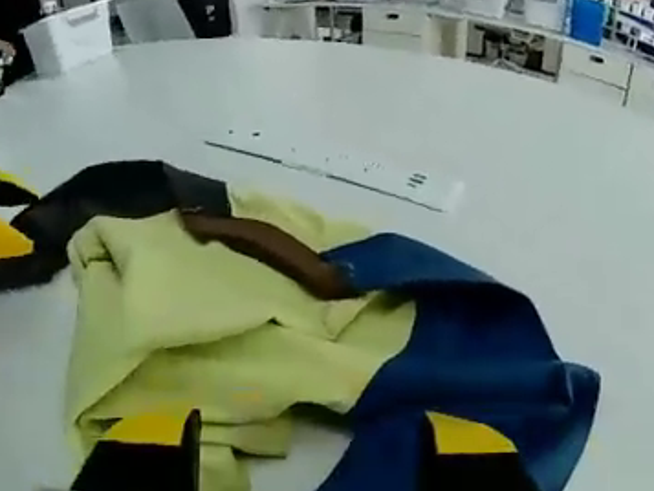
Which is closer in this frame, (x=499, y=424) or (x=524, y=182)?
(x=499, y=424)

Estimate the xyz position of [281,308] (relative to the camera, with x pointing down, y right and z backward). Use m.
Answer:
(0.037, -0.026, -0.222)

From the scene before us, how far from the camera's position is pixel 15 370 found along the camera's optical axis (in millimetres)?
185

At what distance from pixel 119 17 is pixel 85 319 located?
1.840 m

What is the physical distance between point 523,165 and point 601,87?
177.2 centimetres

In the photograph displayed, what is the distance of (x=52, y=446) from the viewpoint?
5.94 inches

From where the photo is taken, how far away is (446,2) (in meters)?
2.030

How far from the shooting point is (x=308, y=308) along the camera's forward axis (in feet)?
0.762

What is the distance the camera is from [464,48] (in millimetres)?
2588

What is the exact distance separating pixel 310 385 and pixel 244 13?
109.08 inches

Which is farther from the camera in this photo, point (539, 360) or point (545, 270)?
point (545, 270)

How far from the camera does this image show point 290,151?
16.01 inches

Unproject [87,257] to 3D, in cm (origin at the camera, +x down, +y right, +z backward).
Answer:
(1.0, -18.3, -25.4)

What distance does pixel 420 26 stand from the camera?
6.078ft

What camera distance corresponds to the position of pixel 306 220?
0.279 metres

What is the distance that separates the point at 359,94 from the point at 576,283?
0.423 metres

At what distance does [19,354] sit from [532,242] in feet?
1.301

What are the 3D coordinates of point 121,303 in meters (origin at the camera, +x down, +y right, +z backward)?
(0.030, -0.105, -0.177)

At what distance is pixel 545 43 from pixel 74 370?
4.643 m

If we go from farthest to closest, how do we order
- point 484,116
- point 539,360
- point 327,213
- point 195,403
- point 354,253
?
point 484,116 > point 327,213 > point 354,253 > point 539,360 > point 195,403

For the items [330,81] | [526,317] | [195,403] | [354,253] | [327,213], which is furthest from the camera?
[330,81]

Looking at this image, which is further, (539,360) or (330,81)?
(330,81)

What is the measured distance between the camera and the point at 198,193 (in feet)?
1.011
